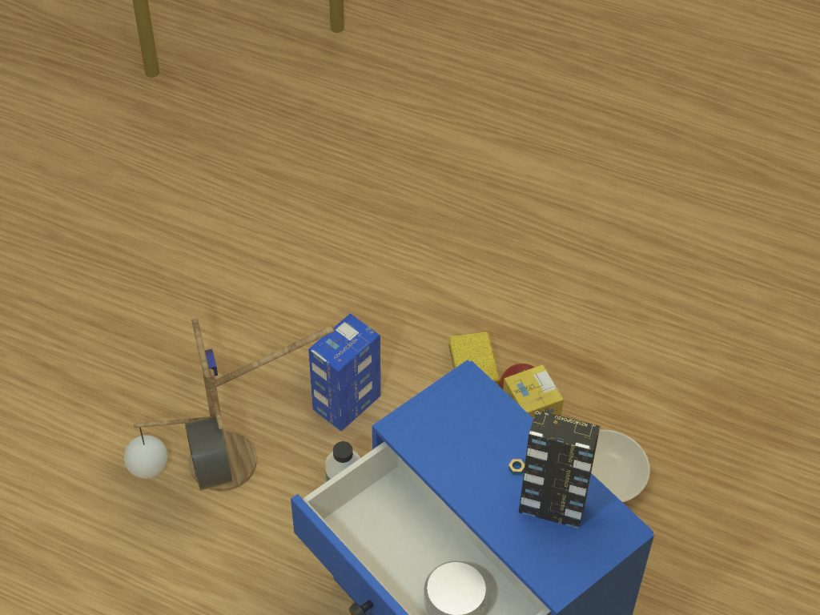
Length of the roll of tape? Give it in m. about 0.10 m
Identify whichever of the can and the ball at pixel (146, 456) lies farther from the camera. the ball
Any idea how wide the roll of tape is? Give it in m. about 0.05 m
Any idea how wide the ball at pixel (146, 456) is? Give it in m. about 0.07 m
